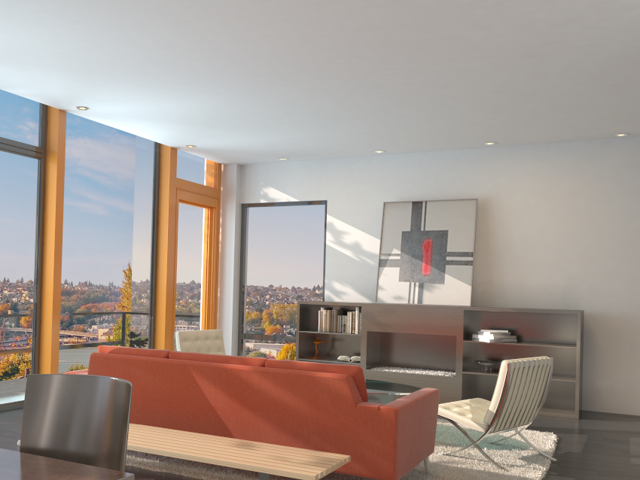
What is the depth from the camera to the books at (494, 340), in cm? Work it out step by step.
Opposite edges: (471, 338), (517, 339)
Real span across the view ≈ 53.1 cm
Span in pixels = √((517 - 471)² + (339 - 338)²) = 46 px
Focal length ≈ 670 px
Depth = focal length × real span / span in pixels = 670 × 53.1 / 46 = 773.4 cm
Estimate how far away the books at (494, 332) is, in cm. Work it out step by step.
Opposite edges: (478, 332), (510, 332)
Real span across the view ≈ 38.0 cm
Span in pixels = 510 - 478 = 32 px
Depth = focal length × real span / span in pixels = 670 × 38.0 / 32 = 795.6 cm
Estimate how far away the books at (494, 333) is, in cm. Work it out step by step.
Opposite edges: (477, 333), (509, 333)
Real span across the view ≈ 37.4 cm
Span in pixels = 509 - 477 = 32 px
Depth = focal length × real span / span in pixels = 670 × 37.4 / 32 = 783.1 cm
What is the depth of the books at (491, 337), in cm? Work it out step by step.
Opposite edges: (472, 338), (517, 338)
Real span across the view ≈ 52.4 cm
Span in pixels = 517 - 472 = 45 px
Depth = focal length × real span / span in pixels = 670 × 52.4 / 45 = 780.2 cm
